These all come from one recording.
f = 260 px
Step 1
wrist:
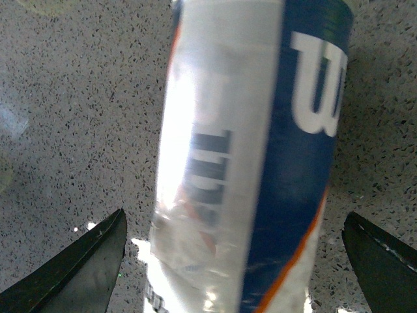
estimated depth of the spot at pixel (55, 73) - 21.6 cm
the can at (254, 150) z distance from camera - 7.5 cm
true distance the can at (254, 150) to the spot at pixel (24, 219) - 24.4 cm
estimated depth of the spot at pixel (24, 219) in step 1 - 23.2 cm
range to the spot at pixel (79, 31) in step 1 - 20.5 cm
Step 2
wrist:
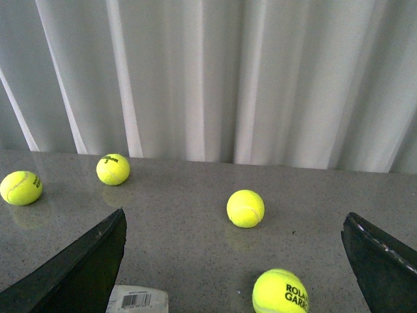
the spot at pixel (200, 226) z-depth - 47.8 cm
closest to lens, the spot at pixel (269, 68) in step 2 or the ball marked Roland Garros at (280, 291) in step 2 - the ball marked Roland Garros at (280, 291) in step 2
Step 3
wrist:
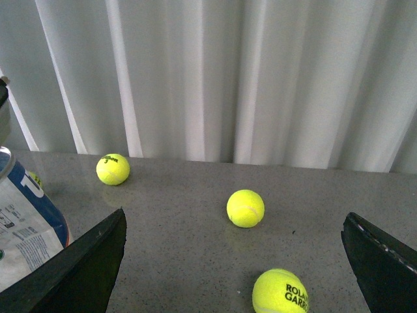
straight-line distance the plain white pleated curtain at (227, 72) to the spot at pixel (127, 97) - 23.7 cm
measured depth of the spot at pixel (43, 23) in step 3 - 52.1 cm
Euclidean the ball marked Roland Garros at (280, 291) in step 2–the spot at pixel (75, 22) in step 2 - 61.6 cm
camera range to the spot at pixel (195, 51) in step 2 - 53.2 cm
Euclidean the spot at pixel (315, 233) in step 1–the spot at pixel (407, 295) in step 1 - 2.7 cm
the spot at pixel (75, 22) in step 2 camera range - 53.7 cm
